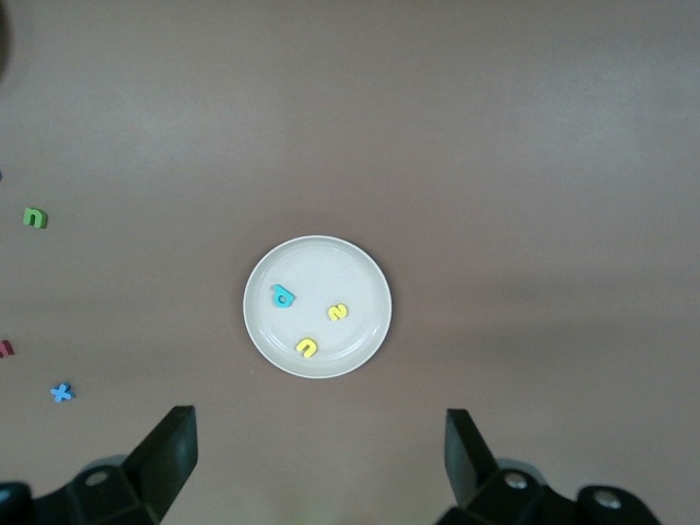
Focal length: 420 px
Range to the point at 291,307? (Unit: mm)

585 millimetres

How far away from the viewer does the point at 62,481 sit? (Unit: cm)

64.2 centimetres

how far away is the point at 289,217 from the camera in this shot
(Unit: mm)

568 millimetres

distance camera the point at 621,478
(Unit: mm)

636 millimetres

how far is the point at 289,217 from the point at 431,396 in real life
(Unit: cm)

32.7 centimetres

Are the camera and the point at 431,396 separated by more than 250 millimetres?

yes

